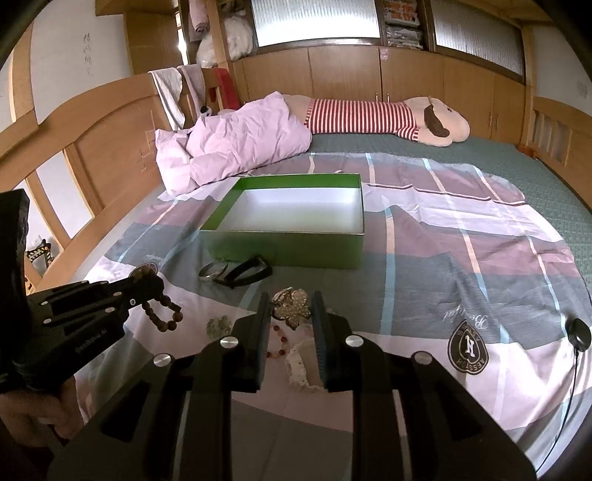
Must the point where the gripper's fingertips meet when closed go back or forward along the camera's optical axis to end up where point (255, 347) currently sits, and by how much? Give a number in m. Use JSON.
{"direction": "back", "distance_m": 0.051}

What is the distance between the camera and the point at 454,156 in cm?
67.9

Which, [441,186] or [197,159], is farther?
[197,159]

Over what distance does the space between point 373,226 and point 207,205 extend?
0.417 meters

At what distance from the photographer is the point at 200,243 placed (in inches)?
18.10

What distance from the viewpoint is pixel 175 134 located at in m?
0.697

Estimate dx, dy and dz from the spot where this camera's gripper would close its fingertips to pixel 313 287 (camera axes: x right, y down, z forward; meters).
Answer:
(0.030, 0.034, 0.213)

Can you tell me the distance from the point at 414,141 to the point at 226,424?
1.062 m

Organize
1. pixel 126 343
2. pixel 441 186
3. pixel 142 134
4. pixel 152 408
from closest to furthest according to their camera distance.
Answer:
pixel 152 408
pixel 126 343
pixel 441 186
pixel 142 134

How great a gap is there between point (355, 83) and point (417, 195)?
885 millimetres

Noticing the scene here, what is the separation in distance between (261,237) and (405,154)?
2.166ft

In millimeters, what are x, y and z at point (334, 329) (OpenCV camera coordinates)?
(17, 37, 89)

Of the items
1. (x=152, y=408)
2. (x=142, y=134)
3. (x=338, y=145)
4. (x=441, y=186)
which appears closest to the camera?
(x=152, y=408)

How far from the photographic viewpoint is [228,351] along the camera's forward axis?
0.240 feet

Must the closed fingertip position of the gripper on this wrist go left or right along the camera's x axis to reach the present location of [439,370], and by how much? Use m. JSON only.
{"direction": "right", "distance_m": 0.049}

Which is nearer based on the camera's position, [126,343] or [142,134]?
[126,343]

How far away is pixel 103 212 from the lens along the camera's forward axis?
1.634 feet

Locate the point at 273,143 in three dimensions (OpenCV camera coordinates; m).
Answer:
(-0.064, -0.325, 0.704)

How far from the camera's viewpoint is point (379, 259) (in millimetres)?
364

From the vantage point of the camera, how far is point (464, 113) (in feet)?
2.888

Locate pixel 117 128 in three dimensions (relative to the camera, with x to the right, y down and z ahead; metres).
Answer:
(-0.551, -0.354, 0.490)

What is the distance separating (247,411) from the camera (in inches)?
8.21

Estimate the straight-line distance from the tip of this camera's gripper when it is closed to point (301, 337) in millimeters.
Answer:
177

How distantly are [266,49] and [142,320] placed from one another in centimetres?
142.7

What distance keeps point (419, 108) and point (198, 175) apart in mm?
977

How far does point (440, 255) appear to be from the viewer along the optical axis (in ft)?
1.079
